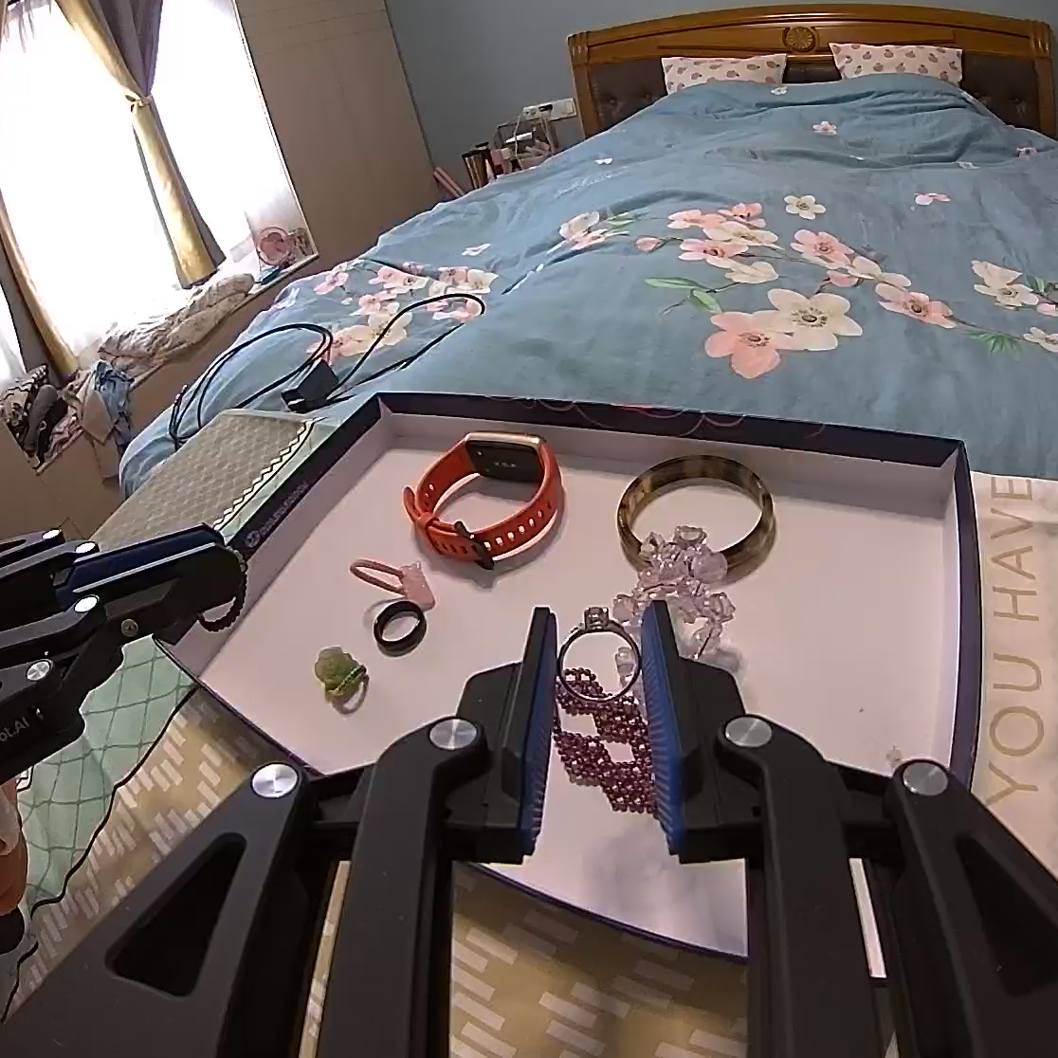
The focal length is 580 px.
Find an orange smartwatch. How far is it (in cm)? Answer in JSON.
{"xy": [499, 456], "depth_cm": 26.5}
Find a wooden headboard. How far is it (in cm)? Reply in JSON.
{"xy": [615, 80], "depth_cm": 184.0}
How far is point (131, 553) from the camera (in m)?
0.137
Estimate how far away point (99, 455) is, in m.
1.448
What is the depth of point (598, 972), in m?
0.115
